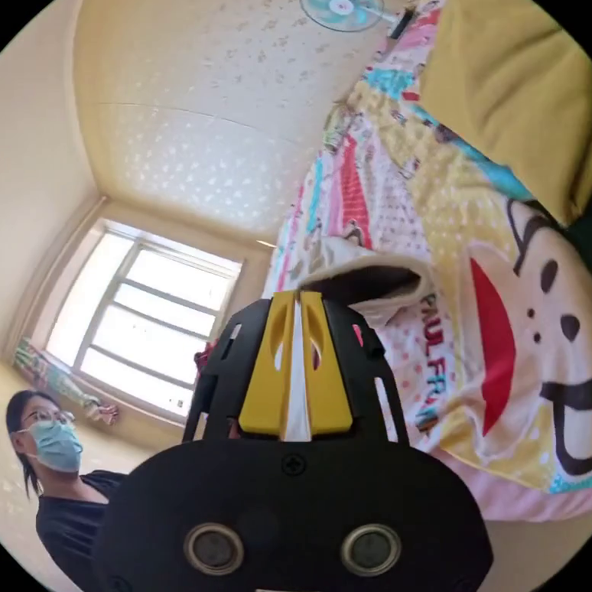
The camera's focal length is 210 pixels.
I'm checking: the bright cartoon-print bedcover located at column 461, row 246 further than 30 centimetres from the camera? Yes or no? Answer: no
From the camera's viewpoint, is pixel column 124, row 398 closer in than pixel column 190, row 213? Yes or no? Answer: yes
how far away is pixel column 174, row 321 from the camera in this shot
Round it. Don't use digits. Answer: two hundred centimetres
Range to pixel column 166, row 396? Round it. Don't use digits. Answer: one hundred sixty-seven centimetres
